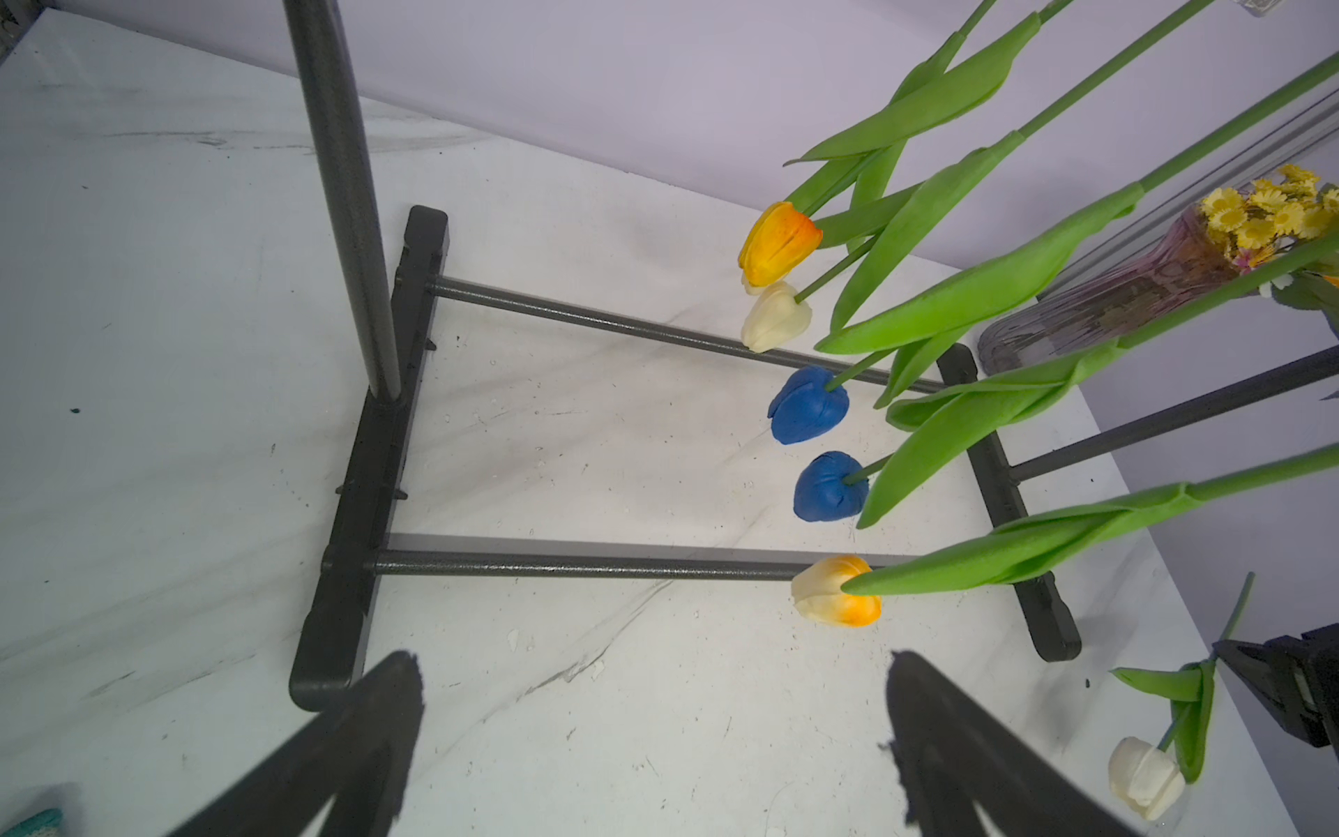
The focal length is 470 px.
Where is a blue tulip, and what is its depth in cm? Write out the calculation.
Position in the image: (816, 411)
Edges: (772, 429), (827, 390)
Size in the image = √((827 - 772)² + (429 - 390)²) = 67 px
Physical size ≈ 3.7 cm
Depth = focal length × physical size / size in the image = 470 × 3.7 / 67 = 26.0 cm
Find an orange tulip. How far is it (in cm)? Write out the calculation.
Position in the image: (783, 239)
Edges: (754, 226), (791, 269)
Size in the image = √((791 - 754)² + (269 - 226)²) = 57 px
Physical size ≈ 2.8 cm
Depth = focal length × physical size / size in the image = 470 × 2.8 / 57 = 23.1 cm
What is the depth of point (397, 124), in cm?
41.2
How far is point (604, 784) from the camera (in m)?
0.272
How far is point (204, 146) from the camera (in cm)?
34.1
